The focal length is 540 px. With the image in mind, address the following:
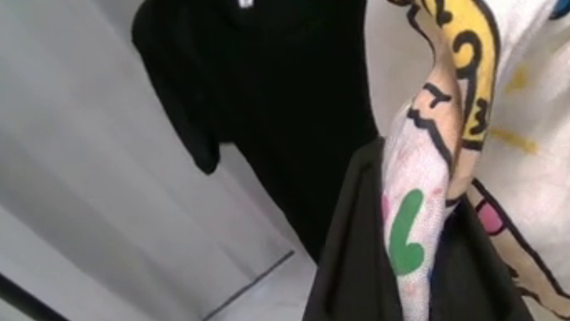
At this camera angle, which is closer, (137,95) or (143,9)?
(143,9)

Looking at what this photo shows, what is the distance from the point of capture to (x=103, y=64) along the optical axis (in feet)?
3.961

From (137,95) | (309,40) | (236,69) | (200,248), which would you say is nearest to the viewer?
(309,40)

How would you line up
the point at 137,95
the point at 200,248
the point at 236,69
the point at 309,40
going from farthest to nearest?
the point at 200,248
the point at 137,95
the point at 236,69
the point at 309,40

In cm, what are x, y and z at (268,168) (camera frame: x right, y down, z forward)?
(-2.1, 1.3, 81.2)

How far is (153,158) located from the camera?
53.41 inches

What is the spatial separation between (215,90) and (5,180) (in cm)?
73.4

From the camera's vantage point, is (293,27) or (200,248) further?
(200,248)

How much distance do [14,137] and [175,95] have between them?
24.35 inches

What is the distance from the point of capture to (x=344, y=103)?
2.052 feet

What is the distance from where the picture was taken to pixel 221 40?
2.104 ft

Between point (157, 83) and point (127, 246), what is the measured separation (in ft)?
2.610

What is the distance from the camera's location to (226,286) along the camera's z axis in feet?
5.383

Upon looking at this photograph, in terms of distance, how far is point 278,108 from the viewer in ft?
2.272

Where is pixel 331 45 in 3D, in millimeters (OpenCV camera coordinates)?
(50, -120, 566)

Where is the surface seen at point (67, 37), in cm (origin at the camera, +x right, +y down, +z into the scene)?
(-43.6, -24.9, 115.7)

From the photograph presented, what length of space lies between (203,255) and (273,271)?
229 mm

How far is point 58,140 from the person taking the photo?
1.249 m

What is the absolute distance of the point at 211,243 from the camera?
5.092 ft

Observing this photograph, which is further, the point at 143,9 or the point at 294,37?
the point at 143,9

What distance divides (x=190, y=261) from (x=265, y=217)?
0.802ft

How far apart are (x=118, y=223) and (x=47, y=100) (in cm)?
36.2

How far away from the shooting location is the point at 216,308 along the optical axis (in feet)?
5.405
